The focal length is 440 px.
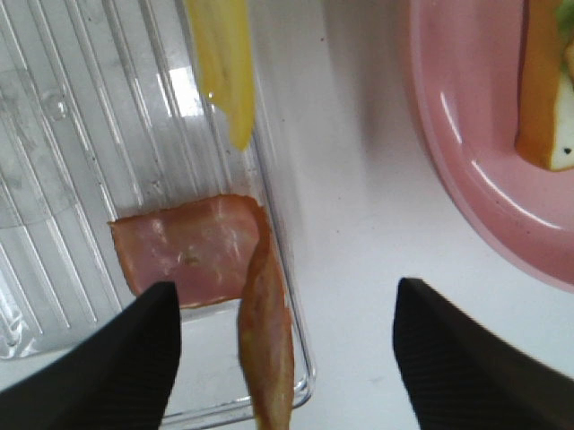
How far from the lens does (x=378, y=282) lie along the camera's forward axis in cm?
18.7

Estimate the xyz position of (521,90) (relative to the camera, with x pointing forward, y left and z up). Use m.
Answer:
(0.158, -0.083, 0.037)

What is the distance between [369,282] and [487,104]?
0.273ft

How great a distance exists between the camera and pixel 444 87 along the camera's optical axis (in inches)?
6.15

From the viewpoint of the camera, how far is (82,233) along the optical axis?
0.167 meters

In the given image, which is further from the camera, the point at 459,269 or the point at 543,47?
the point at 459,269

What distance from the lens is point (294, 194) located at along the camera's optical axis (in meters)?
0.171

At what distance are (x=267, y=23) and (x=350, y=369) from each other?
0.491 ft

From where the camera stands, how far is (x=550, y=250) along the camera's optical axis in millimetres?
173

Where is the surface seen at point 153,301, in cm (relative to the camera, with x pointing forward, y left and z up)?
(10.3, 3.0, -2.5)

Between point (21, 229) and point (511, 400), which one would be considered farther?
point (21, 229)

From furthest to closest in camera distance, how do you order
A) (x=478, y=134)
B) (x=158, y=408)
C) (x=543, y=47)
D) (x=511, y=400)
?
(x=478, y=134) > (x=543, y=47) > (x=158, y=408) > (x=511, y=400)

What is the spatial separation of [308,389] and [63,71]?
16.3 centimetres

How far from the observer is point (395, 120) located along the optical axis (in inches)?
6.49

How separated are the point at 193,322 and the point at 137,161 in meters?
0.071

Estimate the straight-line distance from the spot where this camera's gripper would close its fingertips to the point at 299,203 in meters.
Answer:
0.059

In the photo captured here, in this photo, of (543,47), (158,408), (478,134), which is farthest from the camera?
(478,134)

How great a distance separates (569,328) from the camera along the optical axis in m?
0.205

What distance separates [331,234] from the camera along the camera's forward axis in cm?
17.8

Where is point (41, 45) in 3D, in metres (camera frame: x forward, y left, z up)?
(0.145, 0.079, 0.049)

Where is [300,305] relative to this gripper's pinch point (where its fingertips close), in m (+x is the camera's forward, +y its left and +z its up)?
(0.067, -0.007, -0.015)

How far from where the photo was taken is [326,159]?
6.58 inches

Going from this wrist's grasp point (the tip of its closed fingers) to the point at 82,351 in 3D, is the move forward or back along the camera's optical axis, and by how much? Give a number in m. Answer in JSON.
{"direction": "back", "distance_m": 0.038}

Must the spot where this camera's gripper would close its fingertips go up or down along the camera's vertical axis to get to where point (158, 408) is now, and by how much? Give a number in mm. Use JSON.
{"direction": "down", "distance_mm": 18}

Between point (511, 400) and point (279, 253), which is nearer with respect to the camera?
point (511, 400)

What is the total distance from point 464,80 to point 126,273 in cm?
14.1

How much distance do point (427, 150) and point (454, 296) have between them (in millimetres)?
68
